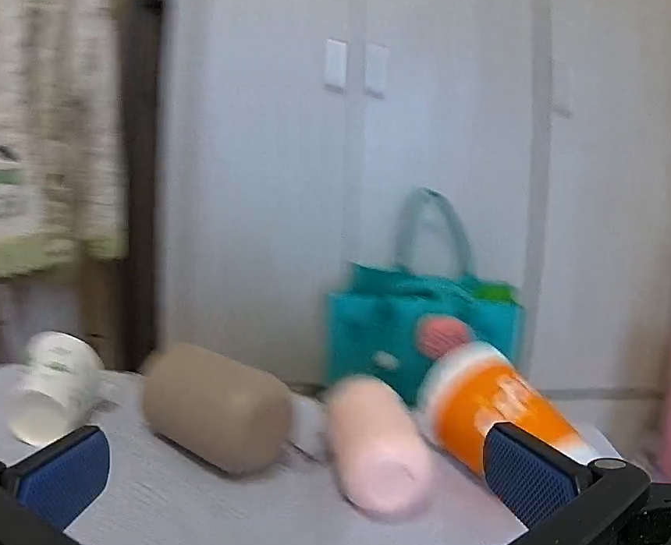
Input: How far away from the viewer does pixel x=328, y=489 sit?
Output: about 0.375 m
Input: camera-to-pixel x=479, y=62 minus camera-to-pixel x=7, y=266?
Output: about 0.262 m
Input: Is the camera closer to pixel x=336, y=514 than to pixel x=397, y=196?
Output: yep
